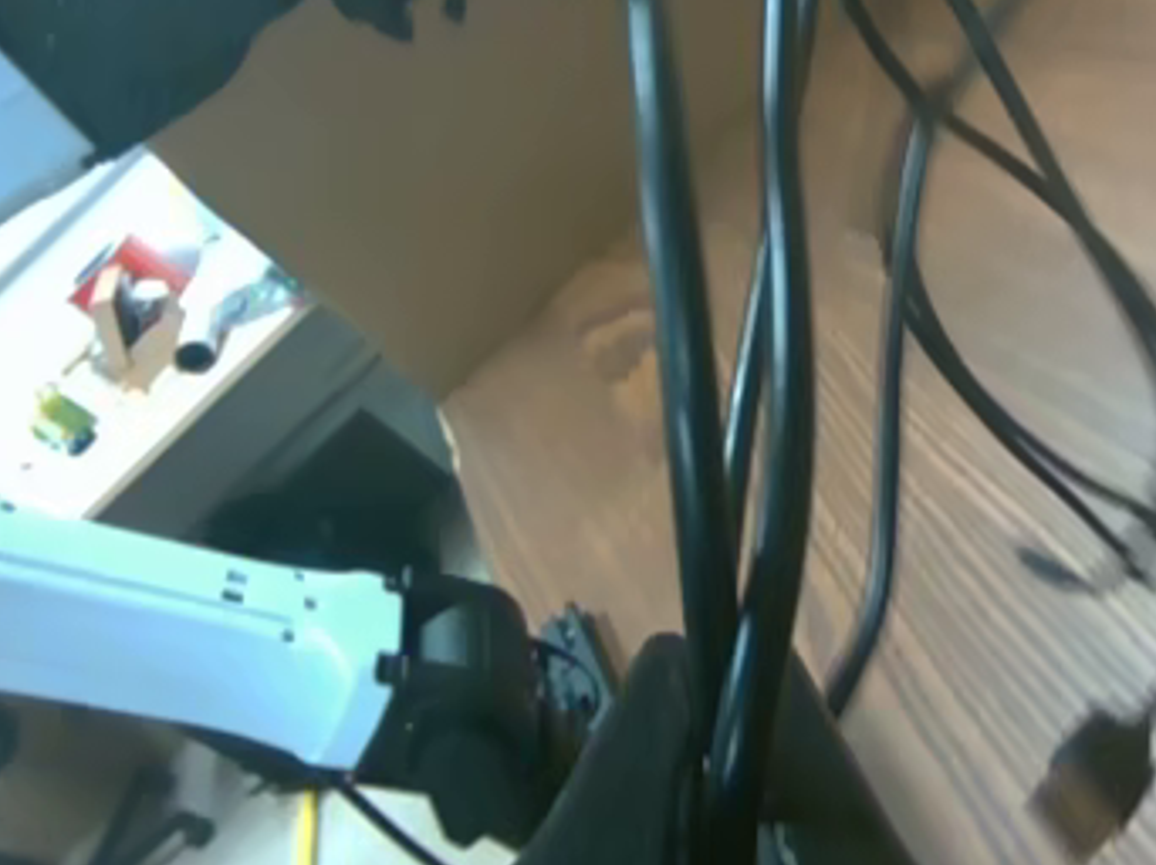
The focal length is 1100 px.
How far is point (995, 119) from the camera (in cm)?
74.0
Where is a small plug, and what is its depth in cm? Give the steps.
Position in the image: (1100, 775)
Edge pixels: (1048, 828), (1148, 728)
Span in pixels = √((1148 − 1048)² + (828 − 728)²) = 141 px
True span ≈ 5.3 cm
Depth = focal length × true span ÷ span in pixels = 1100 × 5.3 ÷ 141 = 41.3 cm
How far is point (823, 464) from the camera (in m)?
0.622
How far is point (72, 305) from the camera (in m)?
2.114
